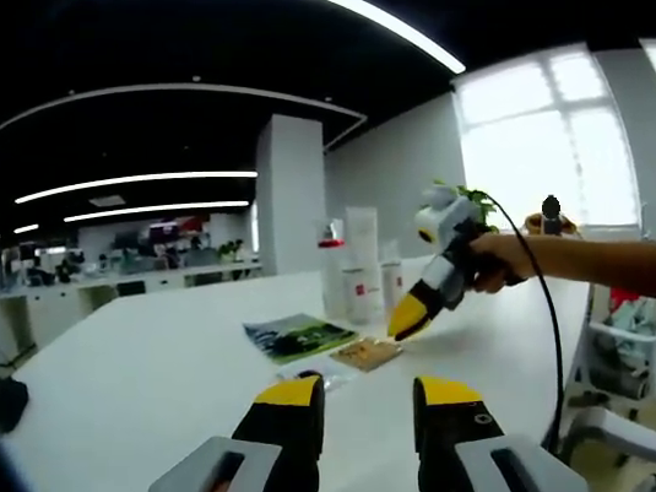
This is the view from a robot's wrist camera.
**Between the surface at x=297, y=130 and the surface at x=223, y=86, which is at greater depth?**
The surface at x=297, y=130

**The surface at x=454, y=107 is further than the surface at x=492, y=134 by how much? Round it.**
0.3 meters

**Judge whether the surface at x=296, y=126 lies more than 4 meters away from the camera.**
No

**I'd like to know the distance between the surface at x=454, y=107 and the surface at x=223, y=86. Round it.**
2.5 meters

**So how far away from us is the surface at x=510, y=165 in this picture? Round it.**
1.9 meters

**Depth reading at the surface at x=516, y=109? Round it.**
1.7 meters

